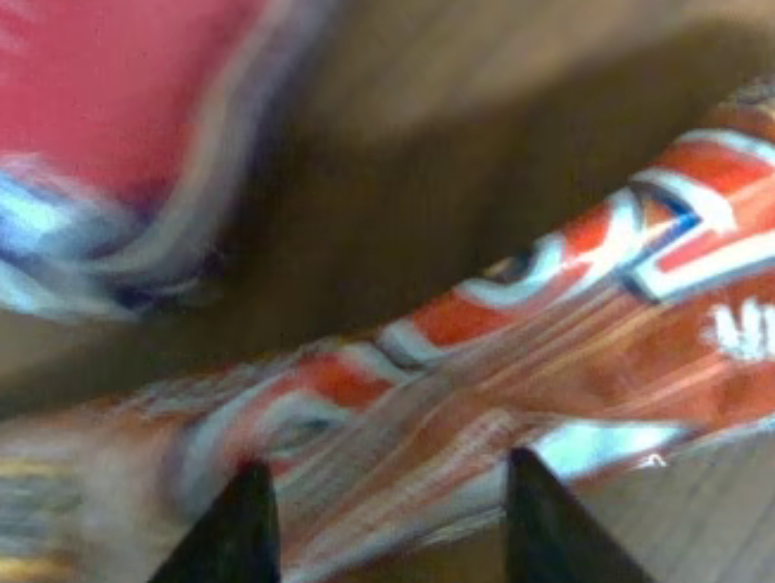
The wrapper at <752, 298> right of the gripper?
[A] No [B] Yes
[B] Yes

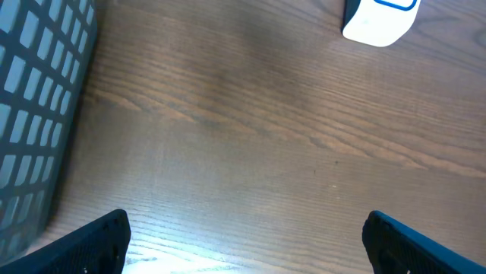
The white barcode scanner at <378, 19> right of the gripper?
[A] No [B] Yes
[B] Yes

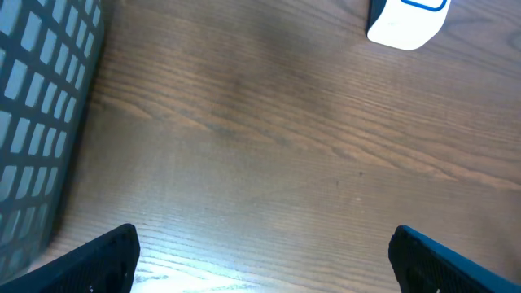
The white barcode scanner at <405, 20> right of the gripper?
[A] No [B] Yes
[B] Yes

